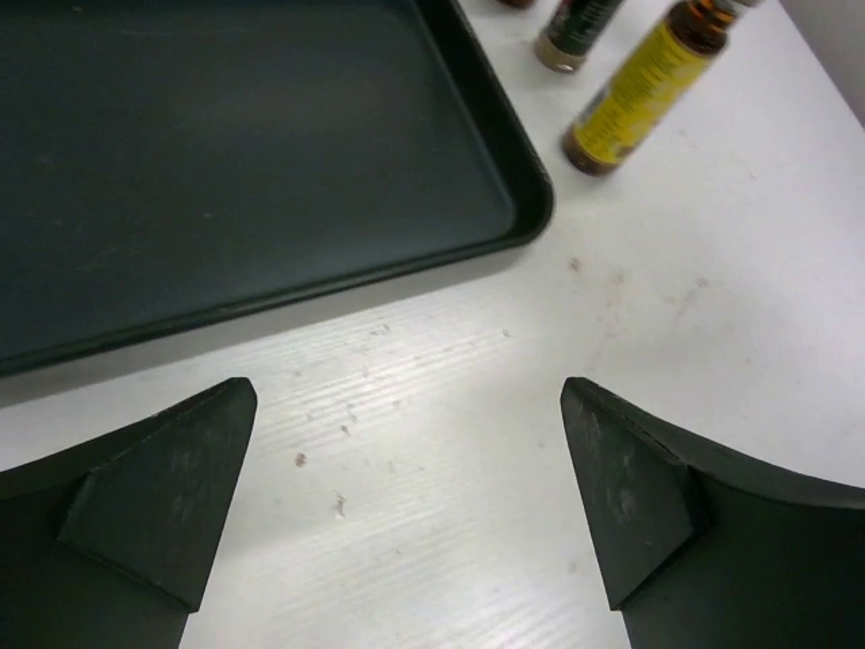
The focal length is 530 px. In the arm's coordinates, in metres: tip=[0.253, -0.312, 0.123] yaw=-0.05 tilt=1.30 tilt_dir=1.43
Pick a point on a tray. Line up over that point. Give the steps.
Tray: pixel (533, 203)
Going straight down, the gripper lands at: (339, 458)
Error right in the picture ≈ 0.104 m
Error up in the picture ≈ 0.153 m
Picture right, in the arm's axes = (cos(yaw), sin(yaw)) = (cos(-0.05), sin(-0.05)) = (0.999, -0.050)
Picture up, in the arm's axes = (-sin(yaw), cos(yaw)) = (0.050, 0.999)
Move = error right * picture right + error up * picture up = 0.104 * (0.999, -0.050) + 0.153 * (0.050, 0.999) = (0.112, 0.148) m
Target = tip + move = (0.253, -0.312) + (0.112, 0.148) = (0.365, -0.164) m
Length of the move = sqrt(0.112^2 + 0.148^2) = 0.186 m
Lined up before the move (within 0.02 m)? 0.186 >= 0.02, so no
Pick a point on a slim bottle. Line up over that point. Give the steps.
Slim bottle: pixel (641, 87)
Going straight down, the gripper lands at: (339, 458)
Error right in the picture ≈ 0.146 m
Error up in the picture ≈ 0.202 m
Picture right, in the arm's axes = (cos(yaw), sin(yaw)) = (cos(-0.05), sin(-0.05)) = (0.999, -0.050)
Picture up, in the arm's axes = (-sin(yaw), cos(yaw)) = (0.050, 0.999)
Move = error right * picture right + error up * picture up = 0.146 * (0.999, -0.050) + 0.202 * (0.050, 0.999) = (0.156, 0.194) m
Target = tip + move = (0.253, -0.312) + (0.156, 0.194) = (0.409, -0.118) m
Length of the move = sqrt(0.156^2 + 0.194^2) = 0.249 m
Lined up before the move (within 0.02 m)? 0.249 >= 0.02, so no
